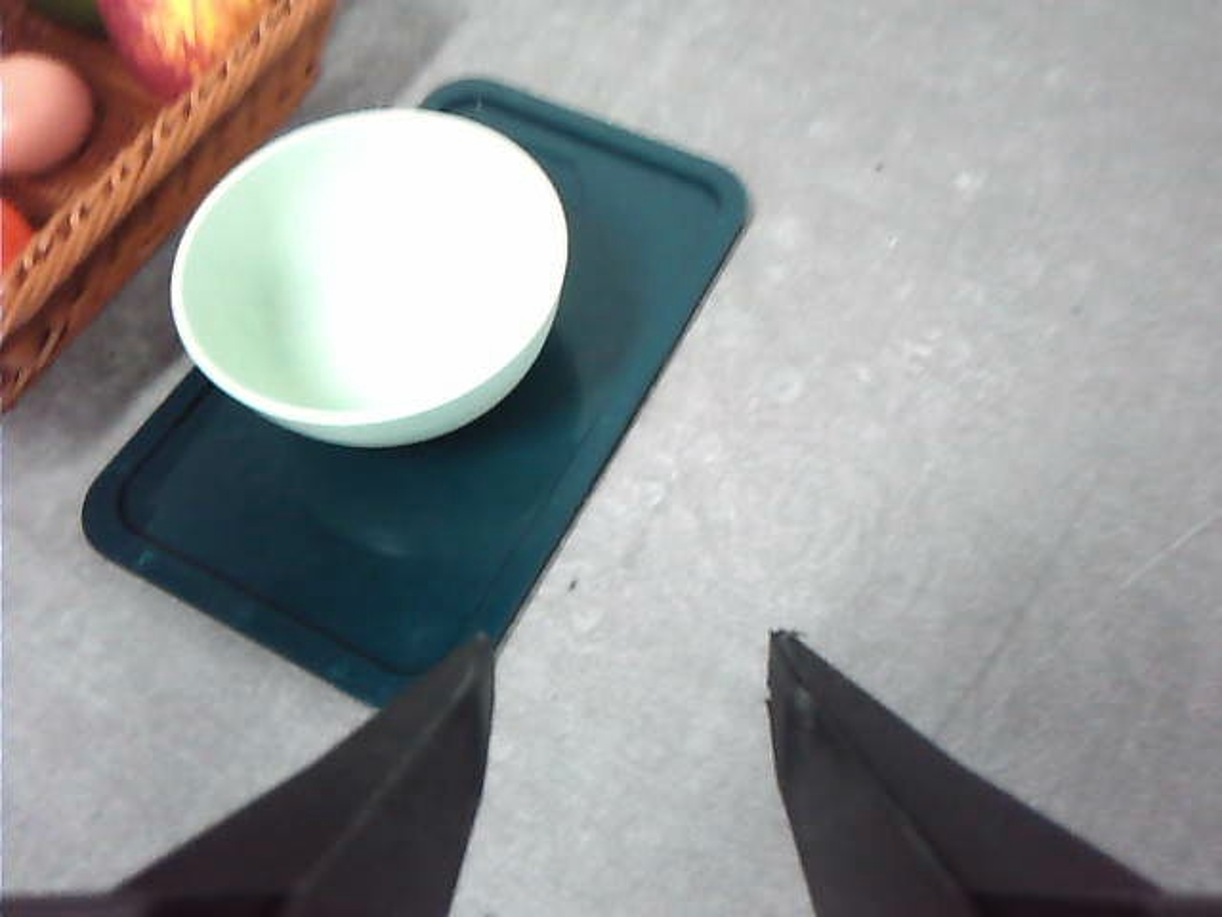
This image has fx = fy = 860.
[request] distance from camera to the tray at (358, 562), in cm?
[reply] 31.2 cm
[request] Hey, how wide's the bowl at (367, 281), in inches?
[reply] 5.1 in
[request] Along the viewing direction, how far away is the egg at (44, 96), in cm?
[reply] 35.9 cm
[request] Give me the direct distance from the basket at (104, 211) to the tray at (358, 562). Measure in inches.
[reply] 6.1 in
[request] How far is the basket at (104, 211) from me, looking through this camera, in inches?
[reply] 12.2 in
